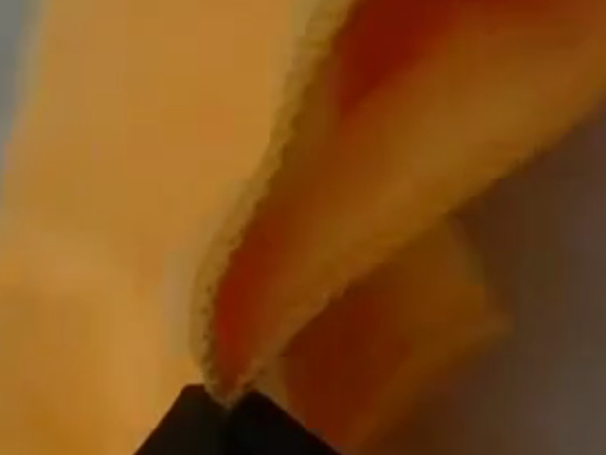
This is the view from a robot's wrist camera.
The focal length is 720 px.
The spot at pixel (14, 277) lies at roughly 235 millimetres from the camera.
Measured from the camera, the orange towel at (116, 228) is 207 millimetres away.
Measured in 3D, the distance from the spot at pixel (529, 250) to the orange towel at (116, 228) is 114 millimetres.
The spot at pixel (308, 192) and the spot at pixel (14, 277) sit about 152 millimetres from each other.
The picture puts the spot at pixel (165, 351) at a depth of 198 millimetres.
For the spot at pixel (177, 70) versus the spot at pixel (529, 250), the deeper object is the spot at pixel (177, 70).
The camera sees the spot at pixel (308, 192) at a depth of 122 millimetres.
